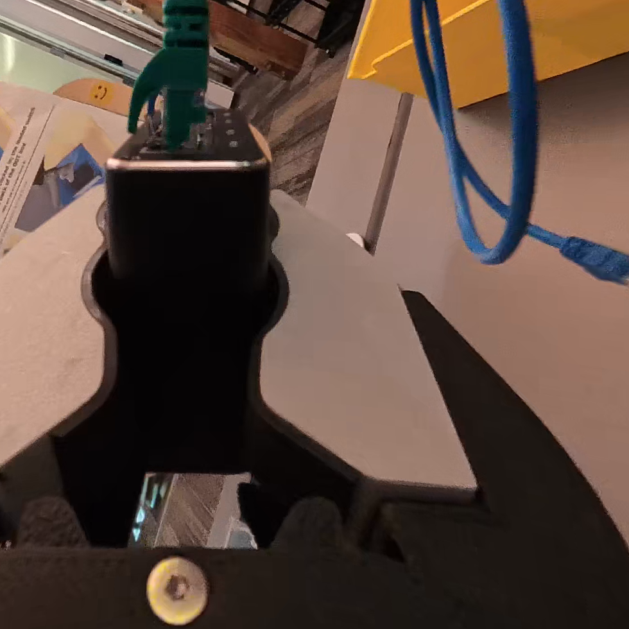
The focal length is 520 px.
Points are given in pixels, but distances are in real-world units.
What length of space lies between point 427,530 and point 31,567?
4.3cm

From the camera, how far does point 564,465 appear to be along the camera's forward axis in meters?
0.078

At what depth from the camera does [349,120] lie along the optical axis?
2.130 feet

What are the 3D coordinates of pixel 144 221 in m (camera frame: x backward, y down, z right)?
(-0.080, -0.016, -0.028)

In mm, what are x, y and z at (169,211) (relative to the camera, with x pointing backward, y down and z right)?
(-80, -17, -24)

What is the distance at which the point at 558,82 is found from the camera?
390 mm

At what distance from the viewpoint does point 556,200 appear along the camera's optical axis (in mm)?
367

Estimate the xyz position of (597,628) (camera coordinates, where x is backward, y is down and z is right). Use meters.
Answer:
(-0.064, 0.029, 0.026)

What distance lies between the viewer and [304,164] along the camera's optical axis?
101.41 inches

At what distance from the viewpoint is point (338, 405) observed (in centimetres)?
7.8

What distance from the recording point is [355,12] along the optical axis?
2343 millimetres

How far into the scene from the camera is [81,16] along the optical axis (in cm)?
403.4

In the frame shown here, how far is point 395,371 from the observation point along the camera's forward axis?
0.277 ft
